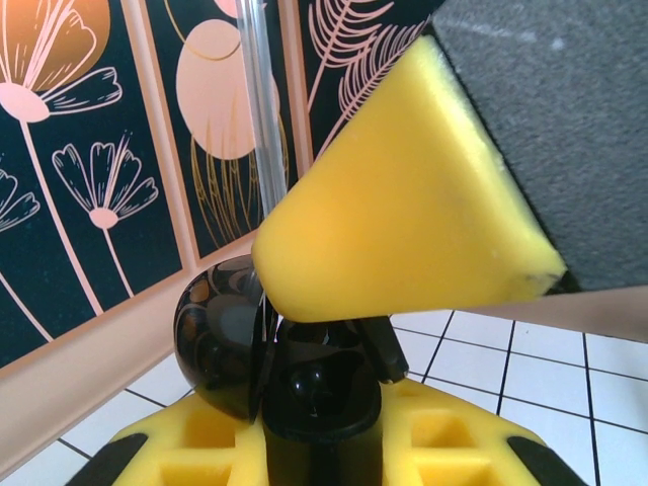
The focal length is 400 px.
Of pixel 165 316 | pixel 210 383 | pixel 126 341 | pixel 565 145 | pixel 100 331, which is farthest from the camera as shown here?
pixel 165 316

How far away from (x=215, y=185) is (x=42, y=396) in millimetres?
430

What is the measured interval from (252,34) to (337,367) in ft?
2.758

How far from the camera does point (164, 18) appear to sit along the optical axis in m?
0.630

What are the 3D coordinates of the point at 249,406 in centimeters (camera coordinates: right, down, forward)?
(-1.2, 2.7, 6.7)

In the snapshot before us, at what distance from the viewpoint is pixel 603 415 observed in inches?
18.78

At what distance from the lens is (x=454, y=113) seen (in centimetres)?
4.5

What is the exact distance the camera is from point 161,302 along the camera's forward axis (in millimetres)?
683

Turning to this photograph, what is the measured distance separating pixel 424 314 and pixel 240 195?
0.436 meters

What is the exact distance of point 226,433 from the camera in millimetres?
66

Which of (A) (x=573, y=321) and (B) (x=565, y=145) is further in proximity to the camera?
(A) (x=573, y=321)

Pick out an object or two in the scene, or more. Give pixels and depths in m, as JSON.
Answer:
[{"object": "charging case", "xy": [322, 390], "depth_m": 0.073}, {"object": "large yellow wedge", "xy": [405, 193], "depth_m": 0.049}]

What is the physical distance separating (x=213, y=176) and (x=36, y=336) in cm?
38.7

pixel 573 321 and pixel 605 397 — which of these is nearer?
pixel 605 397

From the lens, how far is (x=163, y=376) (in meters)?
0.618

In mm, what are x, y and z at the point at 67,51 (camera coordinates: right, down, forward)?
(-328, -250, 511)

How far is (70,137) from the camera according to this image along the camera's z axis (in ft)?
1.726

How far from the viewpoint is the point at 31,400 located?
1.695 ft
